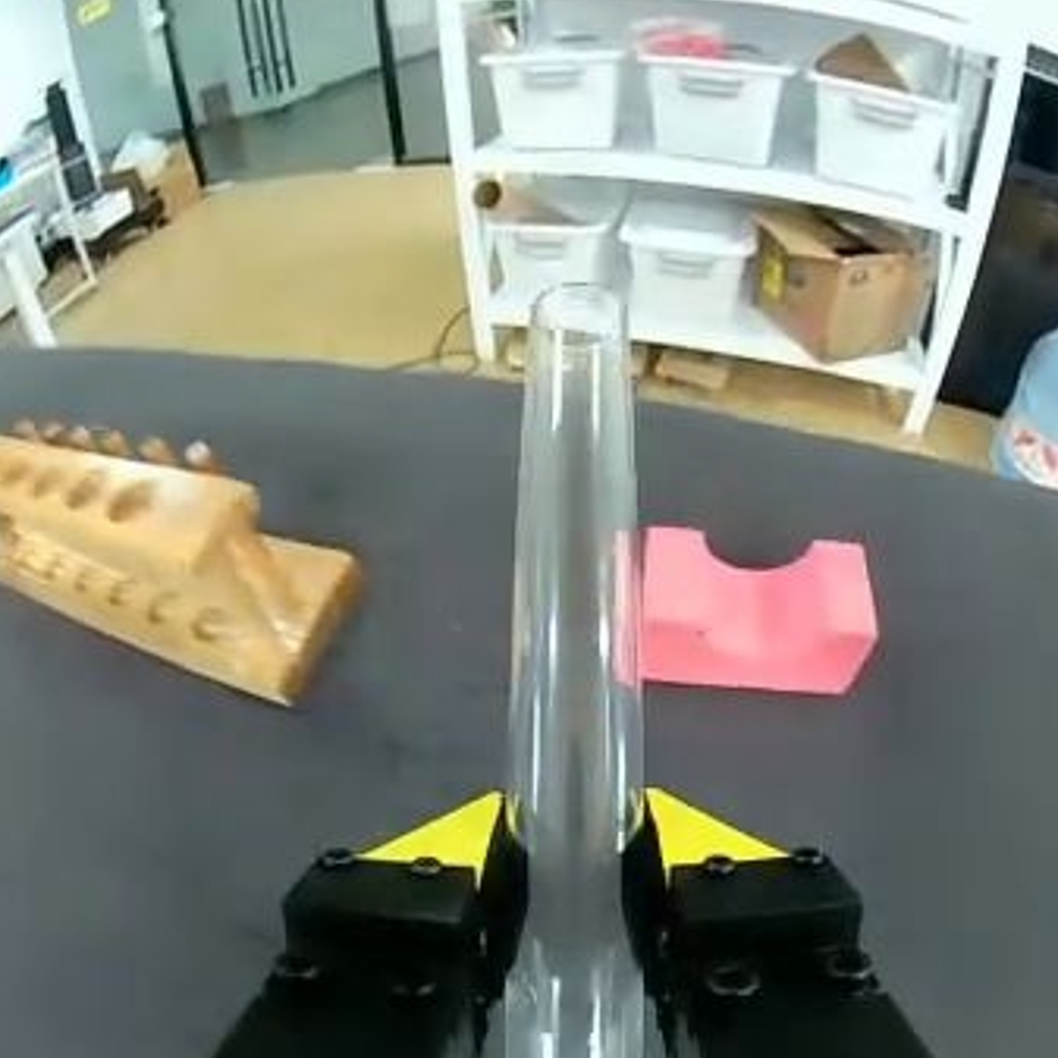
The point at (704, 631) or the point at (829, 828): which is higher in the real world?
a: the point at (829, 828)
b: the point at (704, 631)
b
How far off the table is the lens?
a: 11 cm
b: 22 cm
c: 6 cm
b
